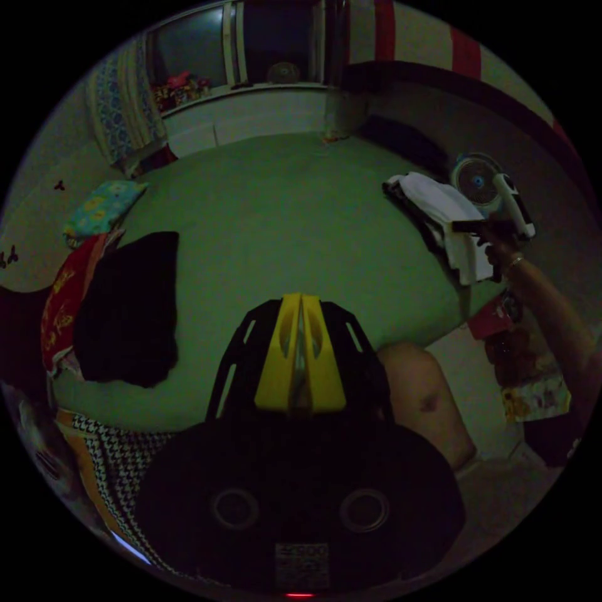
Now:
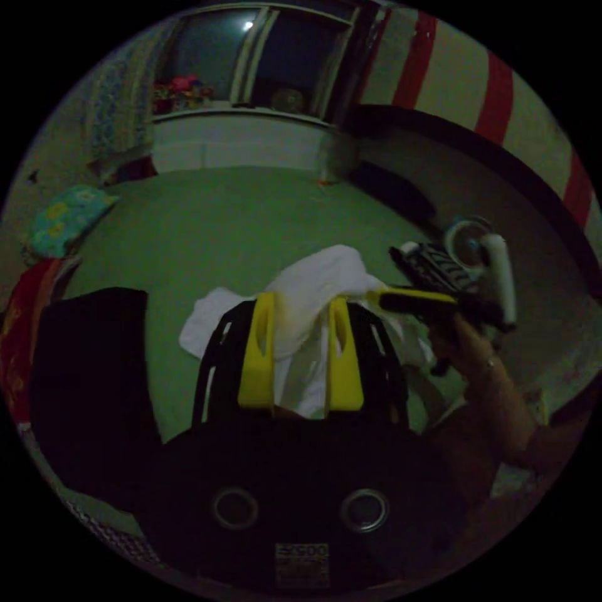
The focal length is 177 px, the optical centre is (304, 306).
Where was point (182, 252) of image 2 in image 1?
[202, 209]
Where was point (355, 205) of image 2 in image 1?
[359, 155]
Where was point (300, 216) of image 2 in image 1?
[299, 169]
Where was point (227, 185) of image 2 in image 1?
[239, 156]
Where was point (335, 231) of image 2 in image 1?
[330, 176]
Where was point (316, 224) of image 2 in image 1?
[313, 173]
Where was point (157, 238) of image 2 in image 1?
[184, 204]
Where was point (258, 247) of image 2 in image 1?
[259, 196]
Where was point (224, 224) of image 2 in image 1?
[234, 185]
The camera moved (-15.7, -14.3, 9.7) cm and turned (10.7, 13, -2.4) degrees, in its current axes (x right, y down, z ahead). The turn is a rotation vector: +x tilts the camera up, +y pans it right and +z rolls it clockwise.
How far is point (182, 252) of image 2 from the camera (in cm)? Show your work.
Same point in image 1: (202, 209)
Lens distortion: too large to triangulate
Depth by eye ~ 44.4 cm
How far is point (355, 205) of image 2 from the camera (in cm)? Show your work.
Same point in image 1: (359, 155)
Lens distortion: too large to triangulate
Depth by eye ~ 101.0 cm
